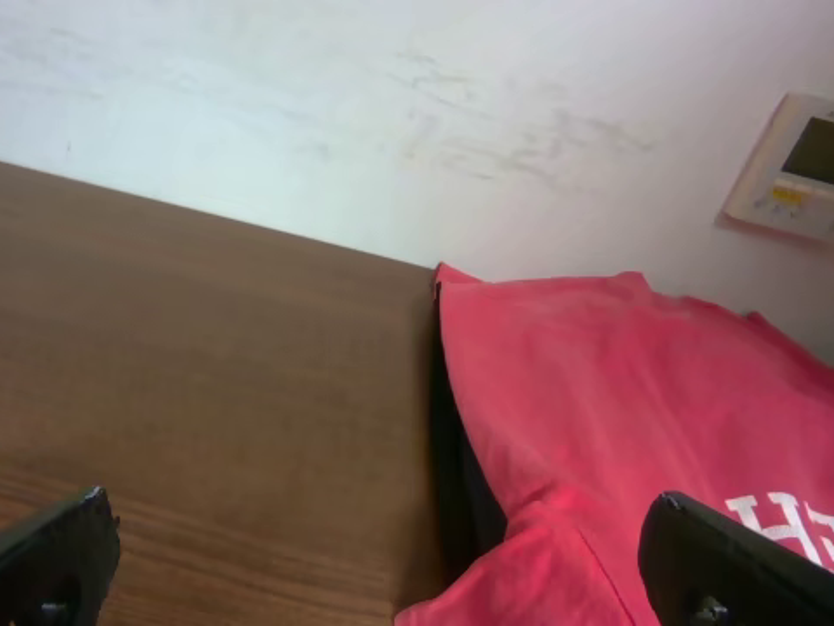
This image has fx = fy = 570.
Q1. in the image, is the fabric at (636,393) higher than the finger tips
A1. Yes.

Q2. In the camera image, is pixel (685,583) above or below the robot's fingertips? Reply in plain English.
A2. In the camera image, pixel (685,583) is below the robot's fingertips.

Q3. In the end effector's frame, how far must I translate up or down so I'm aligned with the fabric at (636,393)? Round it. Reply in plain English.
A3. For the arm to point straight at the fabric at (636,393), its up/down shift in the end effector's frame is 15 cm down.

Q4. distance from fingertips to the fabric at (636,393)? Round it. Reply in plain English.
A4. Measured from the fingertips, the fabric at (636,393) is 36 cm away.

